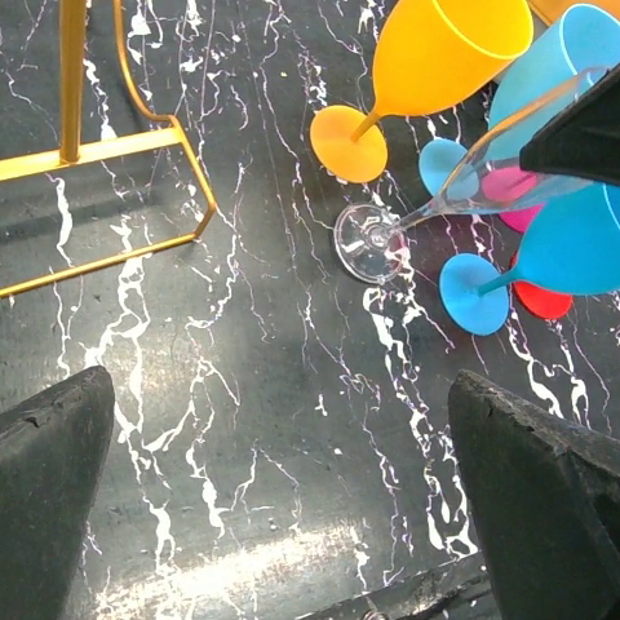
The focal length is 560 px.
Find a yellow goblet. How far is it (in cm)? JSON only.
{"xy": [452, 41], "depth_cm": 32.6}
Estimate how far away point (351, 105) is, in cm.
49.7
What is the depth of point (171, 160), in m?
0.413
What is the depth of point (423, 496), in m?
0.418
